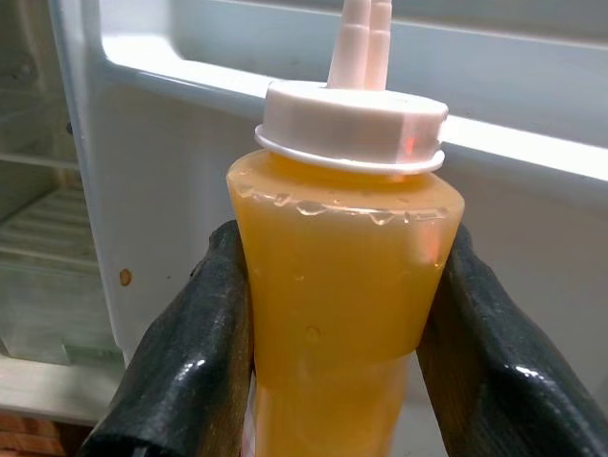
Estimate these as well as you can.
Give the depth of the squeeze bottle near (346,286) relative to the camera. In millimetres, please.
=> 66mm.
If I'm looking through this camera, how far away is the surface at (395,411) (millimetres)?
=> 92mm.
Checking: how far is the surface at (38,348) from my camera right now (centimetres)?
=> 69.2cm.
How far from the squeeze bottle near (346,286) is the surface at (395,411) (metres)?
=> 0.045m.
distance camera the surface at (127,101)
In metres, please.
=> 0.218m.
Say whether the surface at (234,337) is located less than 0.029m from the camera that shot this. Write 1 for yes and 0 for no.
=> 0
